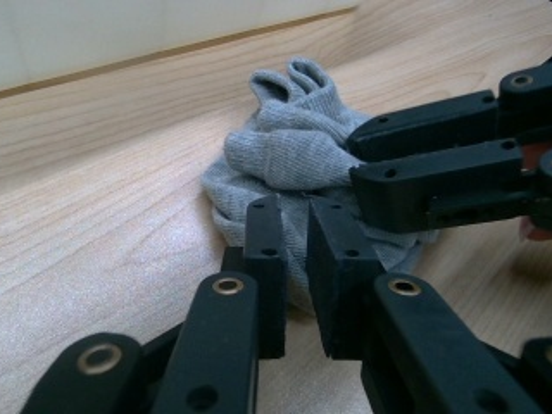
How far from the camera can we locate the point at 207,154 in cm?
14.5

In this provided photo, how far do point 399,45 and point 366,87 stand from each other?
0.063 m

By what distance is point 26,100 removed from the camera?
0.136 meters

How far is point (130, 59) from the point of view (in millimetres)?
159

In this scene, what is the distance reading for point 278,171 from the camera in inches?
4.06

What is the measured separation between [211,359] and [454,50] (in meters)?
0.283

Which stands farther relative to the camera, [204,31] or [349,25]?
[349,25]

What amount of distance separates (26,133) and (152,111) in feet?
0.152

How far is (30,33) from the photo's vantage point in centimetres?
12.3

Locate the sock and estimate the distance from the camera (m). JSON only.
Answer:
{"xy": [297, 156], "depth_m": 0.100}

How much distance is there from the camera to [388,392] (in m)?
0.055

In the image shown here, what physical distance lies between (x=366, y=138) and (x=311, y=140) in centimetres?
1.5

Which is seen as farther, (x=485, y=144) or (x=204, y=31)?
(x=204, y=31)

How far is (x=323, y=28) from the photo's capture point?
0.231 meters

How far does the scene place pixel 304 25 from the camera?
8.94 inches

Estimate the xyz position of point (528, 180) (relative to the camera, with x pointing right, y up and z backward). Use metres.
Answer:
(0.060, 0.006, -0.091)

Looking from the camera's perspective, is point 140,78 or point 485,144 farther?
point 140,78

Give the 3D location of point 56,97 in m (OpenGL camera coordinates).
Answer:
(-0.086, 0.043, -0.141)
